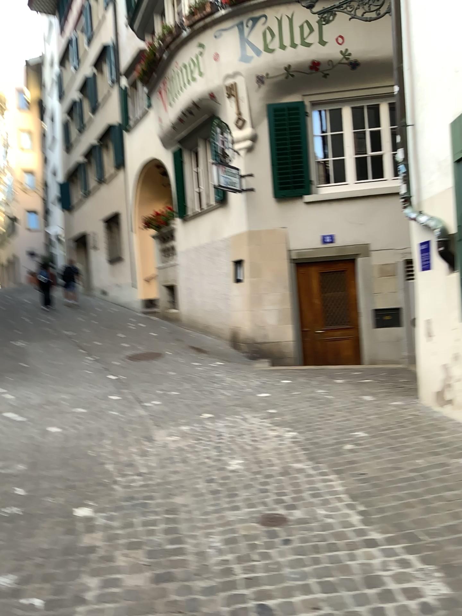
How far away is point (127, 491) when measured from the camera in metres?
3.38

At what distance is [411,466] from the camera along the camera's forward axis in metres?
3.44

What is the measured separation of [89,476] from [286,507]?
1.48m

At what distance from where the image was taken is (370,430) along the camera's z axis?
4332 mm

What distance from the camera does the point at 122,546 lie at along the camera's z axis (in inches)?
106

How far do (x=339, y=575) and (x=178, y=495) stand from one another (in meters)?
1.27

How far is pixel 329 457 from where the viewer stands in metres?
3.77

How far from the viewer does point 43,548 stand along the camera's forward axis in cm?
267

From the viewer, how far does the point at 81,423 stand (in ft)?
15.8

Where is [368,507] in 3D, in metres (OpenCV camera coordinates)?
(0.78, 1.16, 2.89)

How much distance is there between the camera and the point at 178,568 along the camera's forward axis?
2.47 metres

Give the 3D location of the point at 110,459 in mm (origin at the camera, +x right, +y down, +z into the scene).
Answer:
(-919, 1220, 3971)

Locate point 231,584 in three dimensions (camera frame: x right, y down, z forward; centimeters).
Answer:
(0, 128, 233)

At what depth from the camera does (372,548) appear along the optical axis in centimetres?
247
